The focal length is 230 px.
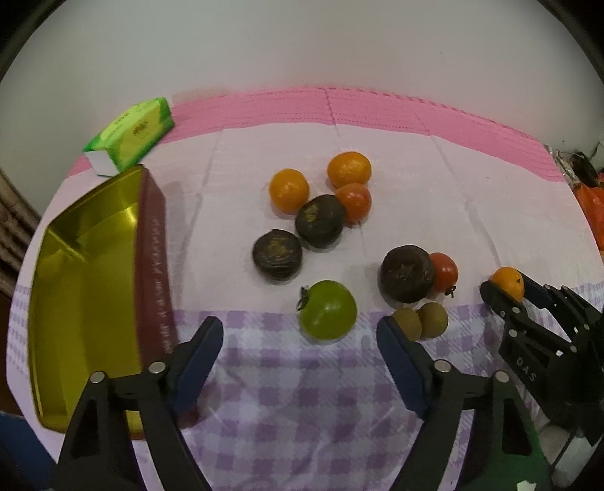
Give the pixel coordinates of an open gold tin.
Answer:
[87,302]

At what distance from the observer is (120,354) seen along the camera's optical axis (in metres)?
0.137

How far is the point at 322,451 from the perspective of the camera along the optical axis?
111 mm

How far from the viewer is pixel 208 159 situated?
244 millimetres

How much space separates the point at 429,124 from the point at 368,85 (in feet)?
0.447

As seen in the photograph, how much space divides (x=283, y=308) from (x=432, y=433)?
127 millimetres

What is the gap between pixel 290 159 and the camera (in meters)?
0.236

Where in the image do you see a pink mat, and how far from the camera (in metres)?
(378, 110), 0.305 metres

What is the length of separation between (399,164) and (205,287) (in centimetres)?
23.4

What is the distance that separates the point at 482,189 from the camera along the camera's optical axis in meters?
0.220

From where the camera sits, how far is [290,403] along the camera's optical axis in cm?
12.8

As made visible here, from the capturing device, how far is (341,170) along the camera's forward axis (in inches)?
7.43

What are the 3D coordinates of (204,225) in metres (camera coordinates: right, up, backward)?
(-0.087, 0.028, -0.196)

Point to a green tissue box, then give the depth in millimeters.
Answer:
(130,136), 226 millimeters

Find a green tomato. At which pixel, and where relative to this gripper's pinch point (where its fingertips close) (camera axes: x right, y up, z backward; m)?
(327, 310), offset (0.015, 0.005, 0.003)

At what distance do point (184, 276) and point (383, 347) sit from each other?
15.4cm

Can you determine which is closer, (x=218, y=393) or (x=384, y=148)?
(x=218, y=393)

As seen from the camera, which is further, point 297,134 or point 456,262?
point 297,134

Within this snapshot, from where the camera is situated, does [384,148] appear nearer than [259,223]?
No

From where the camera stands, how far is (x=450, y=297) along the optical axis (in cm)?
15.9

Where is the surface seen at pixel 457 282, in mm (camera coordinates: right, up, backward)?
(133, -22, -165)
